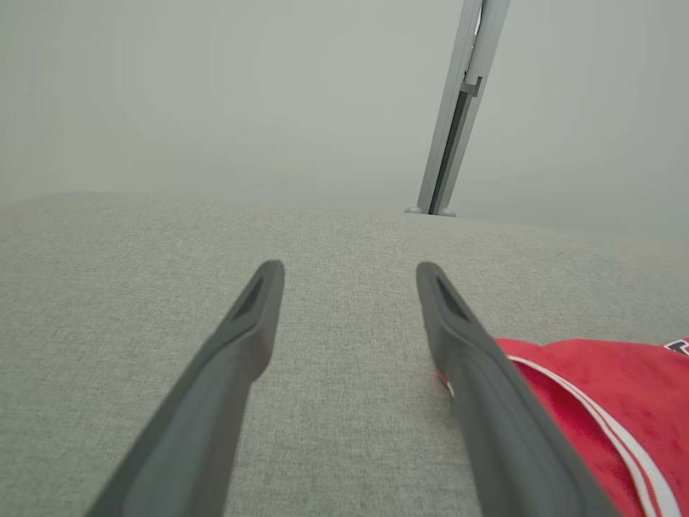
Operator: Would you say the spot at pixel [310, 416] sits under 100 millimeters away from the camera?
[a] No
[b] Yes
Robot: a
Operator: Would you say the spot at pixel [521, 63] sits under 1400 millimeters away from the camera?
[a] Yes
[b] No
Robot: a
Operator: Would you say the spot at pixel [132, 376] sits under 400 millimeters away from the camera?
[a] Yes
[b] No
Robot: a
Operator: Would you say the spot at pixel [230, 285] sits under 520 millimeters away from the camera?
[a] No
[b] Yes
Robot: b
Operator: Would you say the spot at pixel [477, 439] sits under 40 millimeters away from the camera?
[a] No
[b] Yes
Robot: a
